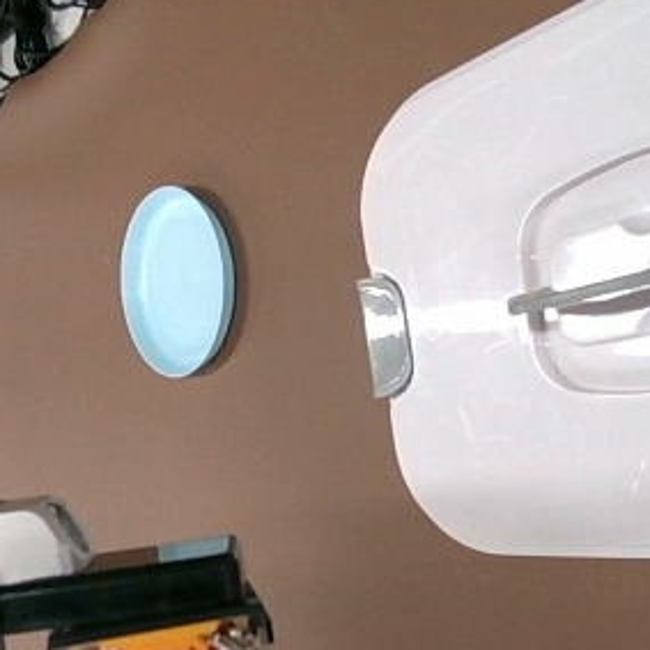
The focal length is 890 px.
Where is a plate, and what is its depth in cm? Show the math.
Location: (178, 274)
Opposite edges: (178, 187), (178, 377)
Size in the image = 377 - 187 = 190 px
Actual size: about 18.2 cm
Depth = focal length * actual size / size in the image = 890 * 18.2 / 190 = 85.3 cm
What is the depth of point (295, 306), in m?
0.76
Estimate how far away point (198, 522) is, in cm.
91.3
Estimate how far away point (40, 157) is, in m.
1.08
